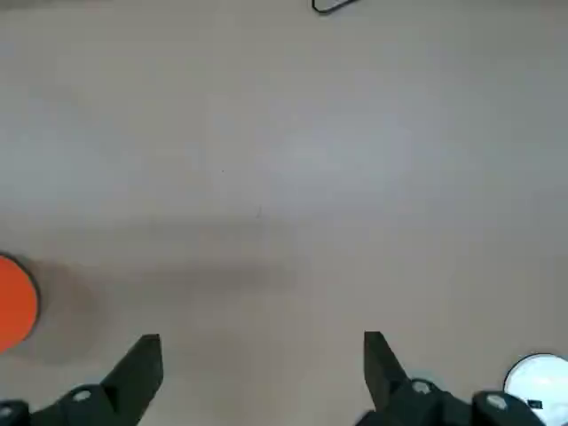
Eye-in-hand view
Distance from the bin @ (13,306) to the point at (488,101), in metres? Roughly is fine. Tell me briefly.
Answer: Looks like 0.87 meters.
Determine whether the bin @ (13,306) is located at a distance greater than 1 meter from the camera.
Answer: No
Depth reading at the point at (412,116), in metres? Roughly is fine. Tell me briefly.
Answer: Roughly 0.58 meters from the viewpoint.
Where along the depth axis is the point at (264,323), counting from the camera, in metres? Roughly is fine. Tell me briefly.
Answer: The camera is 0.62 meters from the point at (264,323).
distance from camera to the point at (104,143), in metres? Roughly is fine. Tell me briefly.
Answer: Its depth is about 0.60 meters.
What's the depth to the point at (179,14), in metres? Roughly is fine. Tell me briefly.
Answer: It's about 0.57 meters away.
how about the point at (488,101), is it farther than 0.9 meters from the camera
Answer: No
